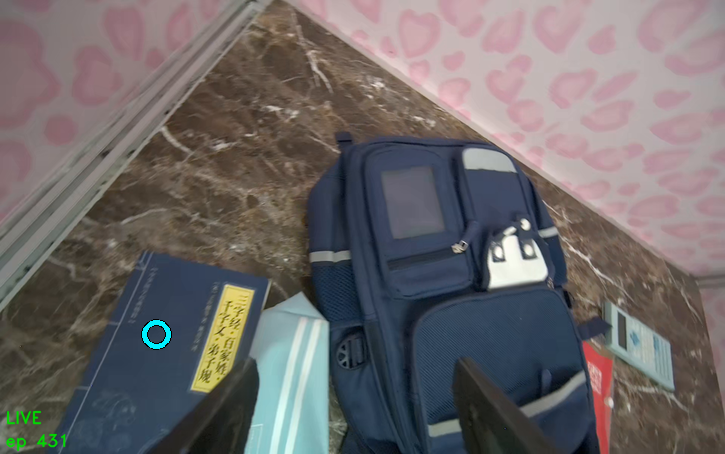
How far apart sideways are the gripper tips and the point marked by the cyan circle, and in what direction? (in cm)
18.6 cm to the left

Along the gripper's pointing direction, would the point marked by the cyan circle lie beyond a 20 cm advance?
no

